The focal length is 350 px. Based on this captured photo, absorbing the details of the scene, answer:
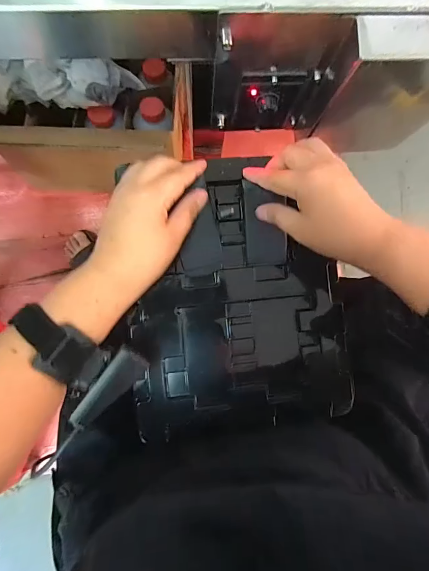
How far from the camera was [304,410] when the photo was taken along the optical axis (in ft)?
1.144

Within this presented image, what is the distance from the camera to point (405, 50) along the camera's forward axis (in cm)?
24.9

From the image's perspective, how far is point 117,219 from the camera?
279mm

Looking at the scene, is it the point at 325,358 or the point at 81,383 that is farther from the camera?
the point at 325,358

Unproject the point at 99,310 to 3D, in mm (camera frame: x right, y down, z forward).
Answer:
(-85, 19, 263)

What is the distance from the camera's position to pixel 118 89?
2.356ft

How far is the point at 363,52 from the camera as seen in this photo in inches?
9.73

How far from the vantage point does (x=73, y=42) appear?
0.661 meters

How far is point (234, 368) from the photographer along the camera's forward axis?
358mm

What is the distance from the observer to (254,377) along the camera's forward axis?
1.174 feet

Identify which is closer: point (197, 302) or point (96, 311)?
point (96, 311)

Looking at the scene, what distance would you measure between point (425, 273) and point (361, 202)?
0.071m

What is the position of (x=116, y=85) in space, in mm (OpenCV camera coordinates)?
(-196, -402, 712)

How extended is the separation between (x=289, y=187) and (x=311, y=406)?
0.218 metres

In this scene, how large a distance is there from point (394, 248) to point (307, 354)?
151 mm

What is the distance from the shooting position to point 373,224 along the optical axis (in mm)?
258

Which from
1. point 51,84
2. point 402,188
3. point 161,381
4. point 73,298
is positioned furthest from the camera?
point 402,188

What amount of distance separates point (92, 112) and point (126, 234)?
56.2cm

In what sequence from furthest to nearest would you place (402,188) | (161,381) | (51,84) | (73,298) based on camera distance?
1. (402,188)
2. (51,84)
3. (161,381)
4. (73,298)

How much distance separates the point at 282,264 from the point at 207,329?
104 millimetres

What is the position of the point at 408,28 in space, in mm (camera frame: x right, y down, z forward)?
(142, -188, 246)

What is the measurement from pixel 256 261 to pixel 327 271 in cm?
7.7

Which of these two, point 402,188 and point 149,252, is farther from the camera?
point 402,188
